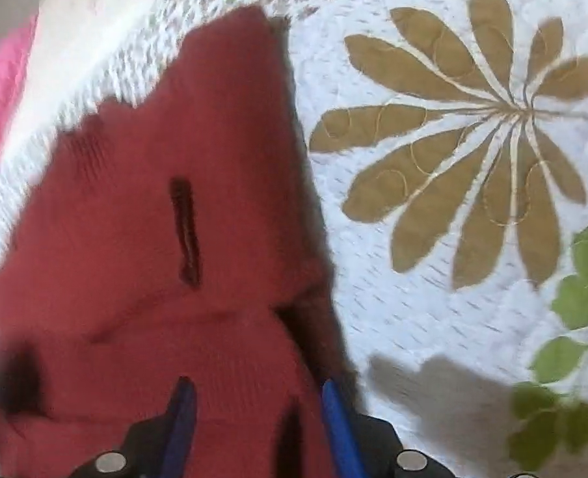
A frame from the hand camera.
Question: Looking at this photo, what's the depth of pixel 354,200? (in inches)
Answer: I'd say 7.3 inches.

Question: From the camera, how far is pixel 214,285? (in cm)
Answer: Maybe 22.4 centimeters.

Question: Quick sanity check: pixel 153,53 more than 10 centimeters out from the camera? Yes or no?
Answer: yes

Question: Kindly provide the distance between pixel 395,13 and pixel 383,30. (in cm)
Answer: They're about 1.1 centimeters apart.

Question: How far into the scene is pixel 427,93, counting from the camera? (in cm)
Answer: Close to 15.6 centimeters.

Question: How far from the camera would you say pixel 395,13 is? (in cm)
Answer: 16.3 centimeters, roughly.

